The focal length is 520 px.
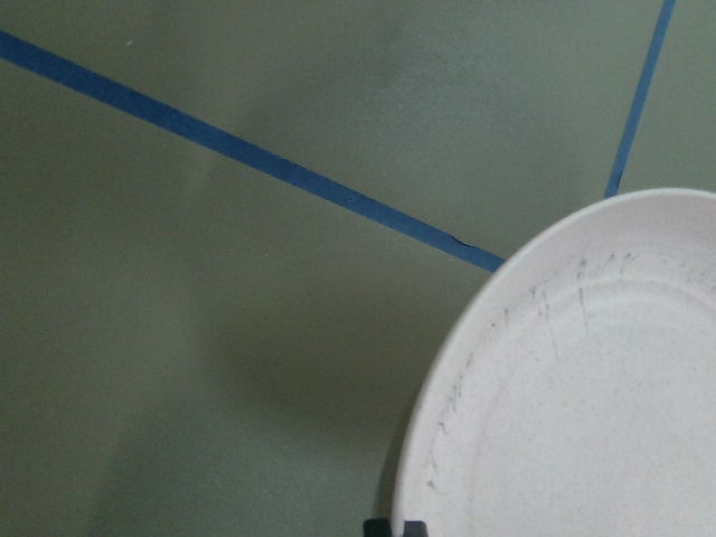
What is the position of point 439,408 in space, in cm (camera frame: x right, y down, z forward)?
(2.5, 4.3, 16.3)

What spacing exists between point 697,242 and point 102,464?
258 mm

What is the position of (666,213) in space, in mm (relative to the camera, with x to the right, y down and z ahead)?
(110, -21, 186)

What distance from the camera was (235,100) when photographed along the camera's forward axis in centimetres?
23.0

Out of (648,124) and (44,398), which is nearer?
(44,398)

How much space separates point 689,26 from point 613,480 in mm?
299

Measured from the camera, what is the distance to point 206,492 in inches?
9.41

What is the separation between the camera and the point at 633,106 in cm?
32.0

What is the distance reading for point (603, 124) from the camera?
31.2 cm

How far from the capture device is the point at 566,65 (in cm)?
29.8

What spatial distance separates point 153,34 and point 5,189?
86 millimetres

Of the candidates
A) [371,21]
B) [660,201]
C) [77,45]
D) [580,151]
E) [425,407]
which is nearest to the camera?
[425,407]

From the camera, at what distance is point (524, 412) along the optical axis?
183 millimetres

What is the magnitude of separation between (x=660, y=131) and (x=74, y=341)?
351mm

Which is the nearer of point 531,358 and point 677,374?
point 531,358

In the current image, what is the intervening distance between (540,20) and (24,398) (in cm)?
31.3

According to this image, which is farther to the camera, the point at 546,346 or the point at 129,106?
the point at 129,106

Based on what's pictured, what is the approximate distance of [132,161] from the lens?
217mm

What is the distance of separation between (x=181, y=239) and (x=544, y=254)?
14.9cm

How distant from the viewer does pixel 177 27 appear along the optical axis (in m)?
0.219

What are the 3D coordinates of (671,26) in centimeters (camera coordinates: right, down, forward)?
(19.8, -15.5, 32.7)

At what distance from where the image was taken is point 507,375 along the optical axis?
0.596ft

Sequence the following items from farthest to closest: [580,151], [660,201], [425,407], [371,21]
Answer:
[580,151] > [371,21] > [660,201] > [425,407]
